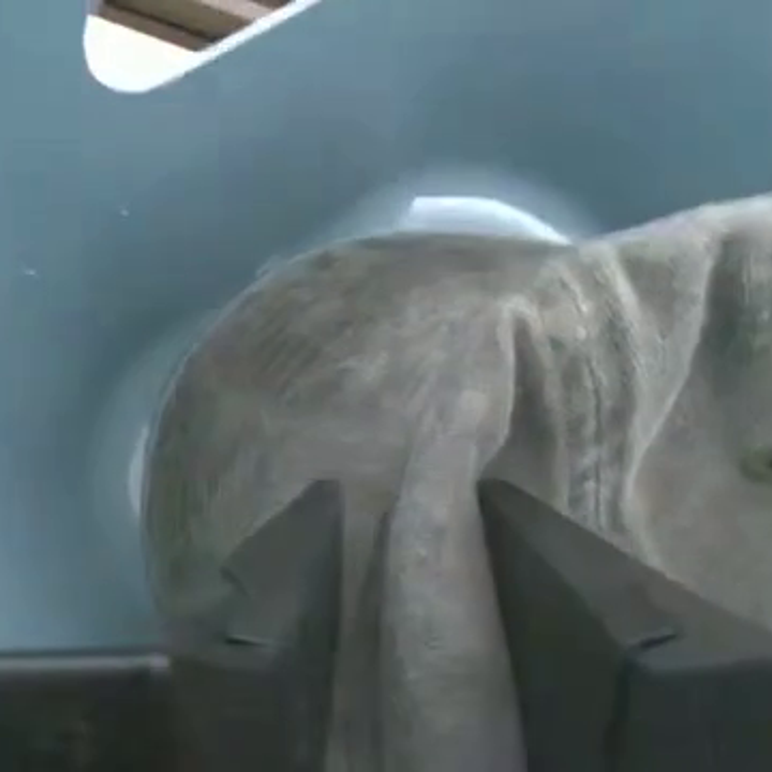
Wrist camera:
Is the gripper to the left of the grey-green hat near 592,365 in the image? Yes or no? yes
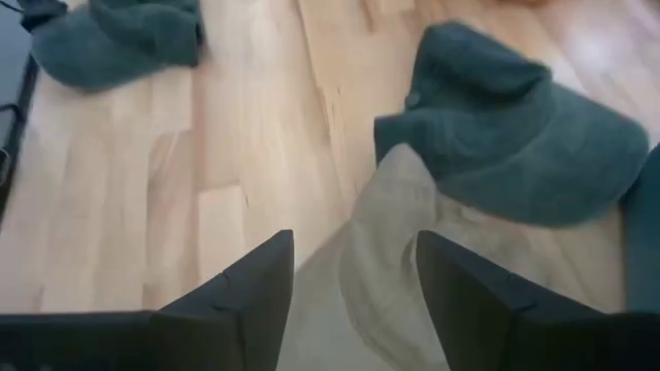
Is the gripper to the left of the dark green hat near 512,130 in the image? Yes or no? yes
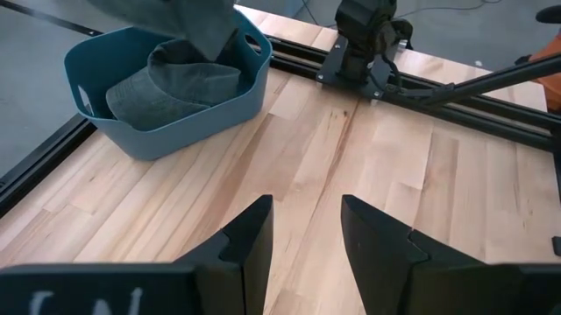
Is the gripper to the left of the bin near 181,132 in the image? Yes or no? no
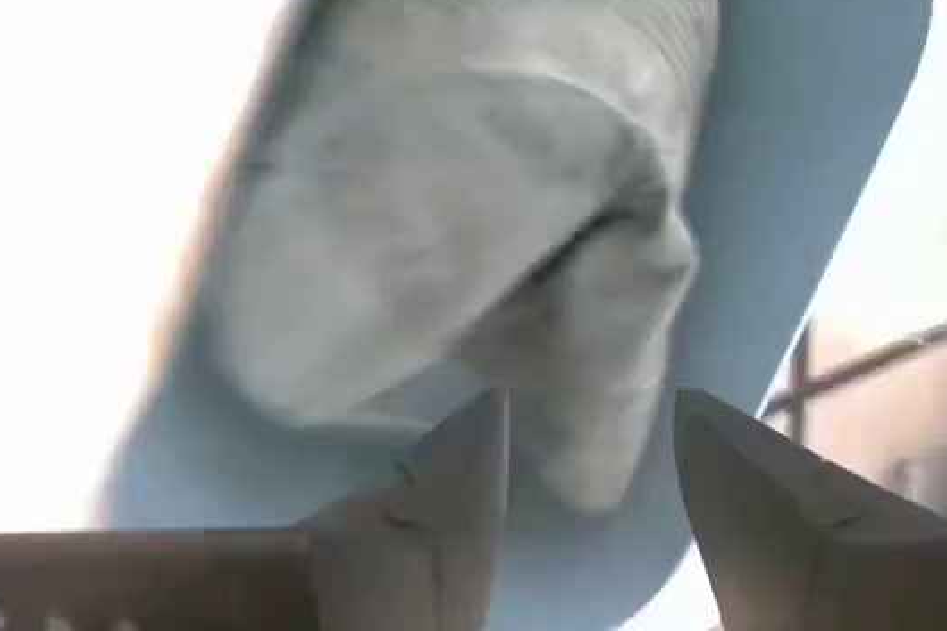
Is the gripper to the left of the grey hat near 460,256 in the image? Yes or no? no
